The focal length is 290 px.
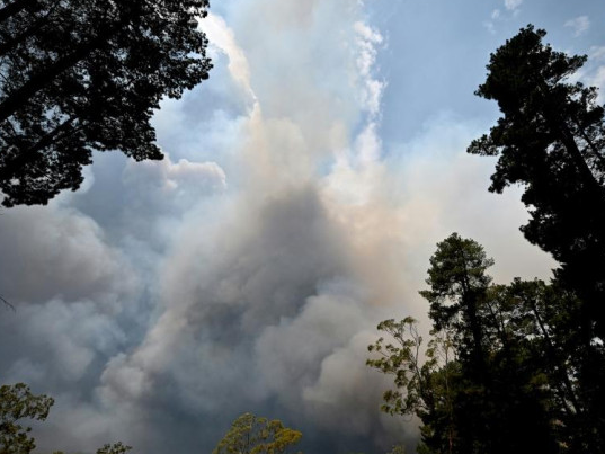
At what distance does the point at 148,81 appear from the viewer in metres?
9.41

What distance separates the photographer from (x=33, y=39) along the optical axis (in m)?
8.45

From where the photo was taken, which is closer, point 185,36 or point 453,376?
point 185,36

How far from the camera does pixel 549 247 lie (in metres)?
10.4

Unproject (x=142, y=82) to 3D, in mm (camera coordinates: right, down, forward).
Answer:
(-4613, -4242, 9373)

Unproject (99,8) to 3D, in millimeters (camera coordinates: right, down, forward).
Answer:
(-5376, -5901, 8750)

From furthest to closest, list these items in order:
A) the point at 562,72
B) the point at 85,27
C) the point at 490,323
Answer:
1. the point at 490,323
2. the point at 562,72
3. the point at 85,27

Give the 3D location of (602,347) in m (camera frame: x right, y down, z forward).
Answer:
(19.08, 7.67, 16.53)

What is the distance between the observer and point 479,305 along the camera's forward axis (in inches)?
715

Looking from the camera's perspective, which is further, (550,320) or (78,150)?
(550,320)

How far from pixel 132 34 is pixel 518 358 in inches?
1012

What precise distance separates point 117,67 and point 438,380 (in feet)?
74.0

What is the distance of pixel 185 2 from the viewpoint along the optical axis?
364 inches

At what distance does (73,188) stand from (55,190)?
1.42ft

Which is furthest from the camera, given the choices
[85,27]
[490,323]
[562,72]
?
[490,323]

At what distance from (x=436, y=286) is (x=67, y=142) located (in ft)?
66.5

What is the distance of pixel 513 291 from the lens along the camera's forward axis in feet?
67.2

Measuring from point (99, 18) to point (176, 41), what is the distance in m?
1.85

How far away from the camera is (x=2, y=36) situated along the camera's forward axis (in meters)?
8.06

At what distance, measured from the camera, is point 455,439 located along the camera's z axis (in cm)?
1854

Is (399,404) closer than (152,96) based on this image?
No

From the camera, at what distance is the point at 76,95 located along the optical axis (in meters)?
9.05

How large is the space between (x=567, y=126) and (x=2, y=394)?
37.1 m
